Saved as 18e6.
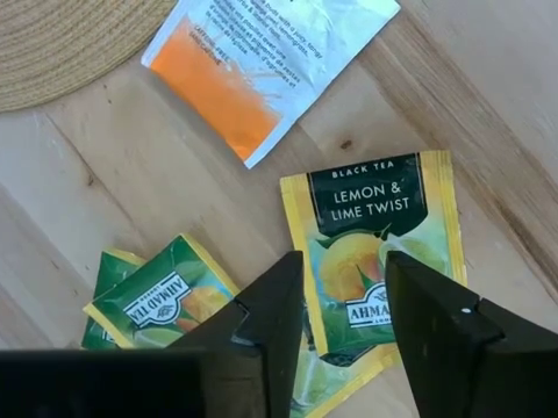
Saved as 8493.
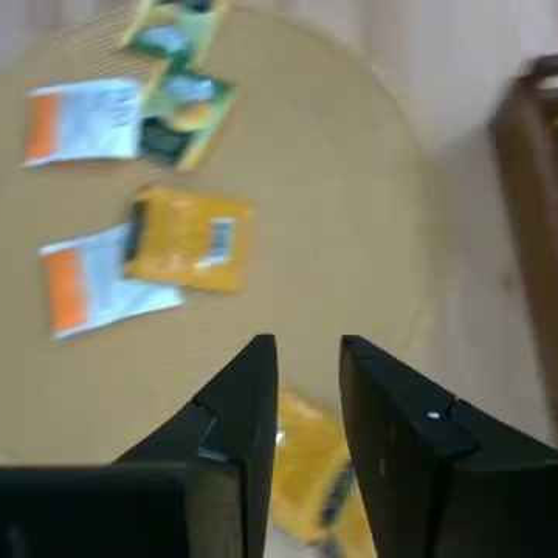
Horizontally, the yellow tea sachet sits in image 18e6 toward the left.
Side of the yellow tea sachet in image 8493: left.
